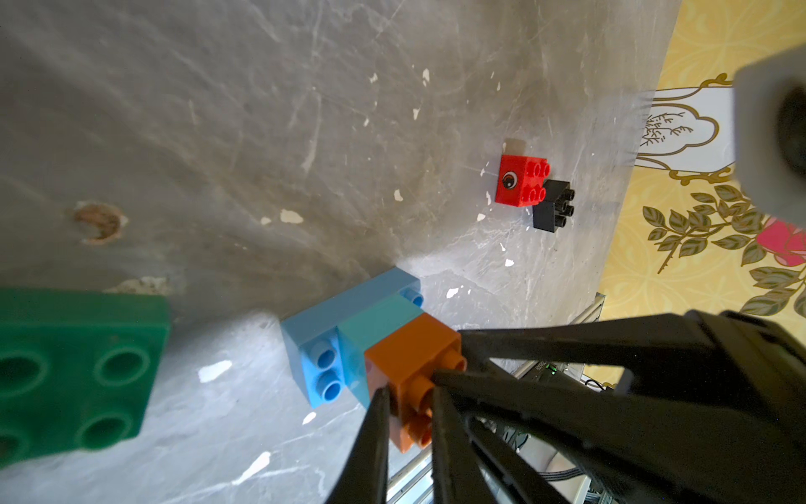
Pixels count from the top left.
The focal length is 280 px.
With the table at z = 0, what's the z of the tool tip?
I'd estimate 2.2 inches.

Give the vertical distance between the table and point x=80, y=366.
Its height is 0.7 inches.

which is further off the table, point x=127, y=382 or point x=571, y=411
Point x=571, y=411 is higher.

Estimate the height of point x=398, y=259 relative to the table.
It's 0.0 inches up.

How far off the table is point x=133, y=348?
Its height is 0.9 inches.

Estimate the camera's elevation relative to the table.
It's 4.3 inches up.

